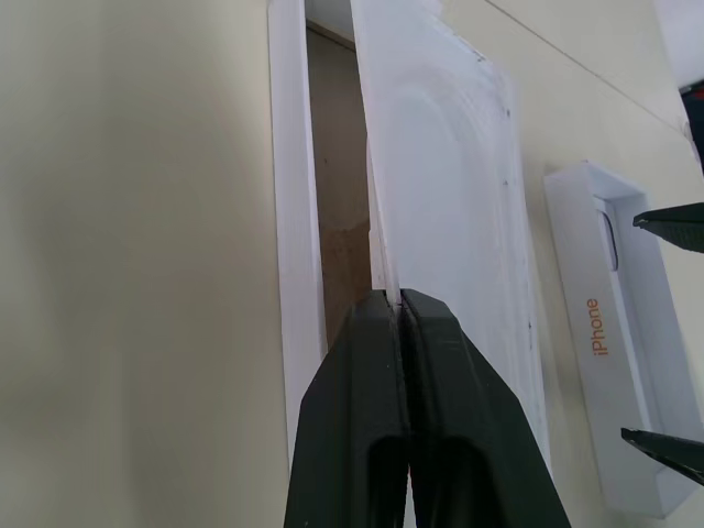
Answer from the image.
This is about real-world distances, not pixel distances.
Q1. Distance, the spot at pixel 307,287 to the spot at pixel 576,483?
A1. 0.184 m

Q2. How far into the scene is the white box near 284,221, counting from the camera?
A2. 0.135 m

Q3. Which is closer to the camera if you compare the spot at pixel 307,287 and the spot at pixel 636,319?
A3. the spot at pixel 307,287

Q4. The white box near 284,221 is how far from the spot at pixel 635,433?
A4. 0.147 m

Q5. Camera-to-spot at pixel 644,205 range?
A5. 0.294 m

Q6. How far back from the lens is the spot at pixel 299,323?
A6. 0.124 m

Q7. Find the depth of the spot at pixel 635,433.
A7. 0.157 m

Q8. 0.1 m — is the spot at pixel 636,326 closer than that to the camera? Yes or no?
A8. no

